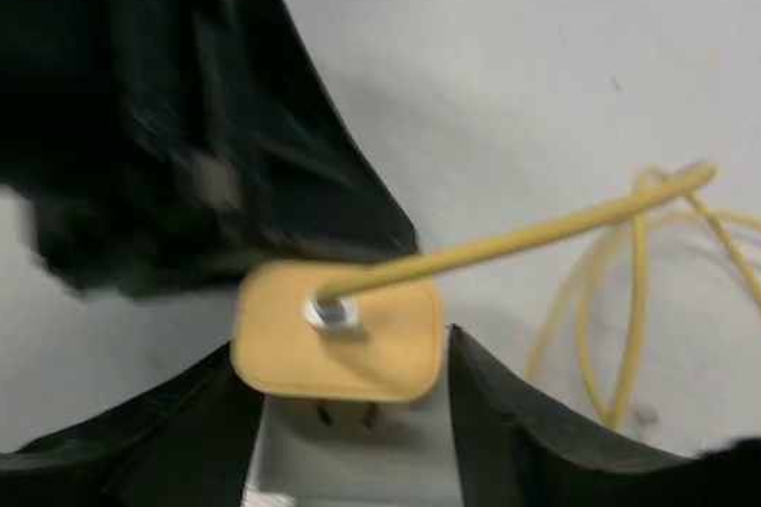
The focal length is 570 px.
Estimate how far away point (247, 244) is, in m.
0.116
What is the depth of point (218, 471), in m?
0.109
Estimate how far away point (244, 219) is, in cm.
11.3
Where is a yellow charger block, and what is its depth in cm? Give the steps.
Pixel: (386, 362)
Edges: (235, 324), (443, 339)
Apparent span = √((443 - 235)² + (339 - 324)²) = 209 px
Actual span ≈ 4.3 cm
Depth = focal length · actual span / apparent span = 570 · 4.3 / 209 = 11.7 cm
